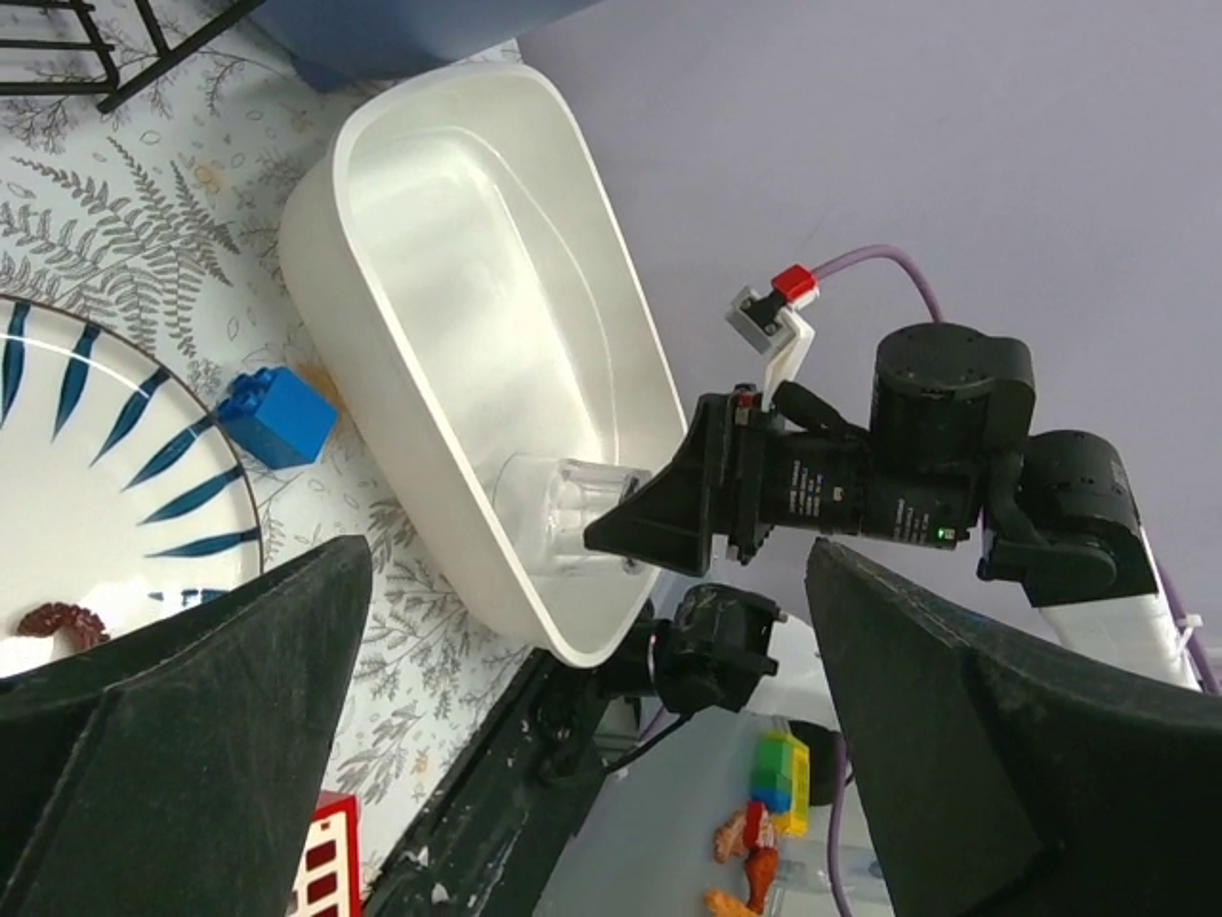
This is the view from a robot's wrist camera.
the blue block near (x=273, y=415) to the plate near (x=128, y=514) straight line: 2.9 inches
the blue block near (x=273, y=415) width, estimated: 2.0 inches
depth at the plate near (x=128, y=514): 12.2 inches
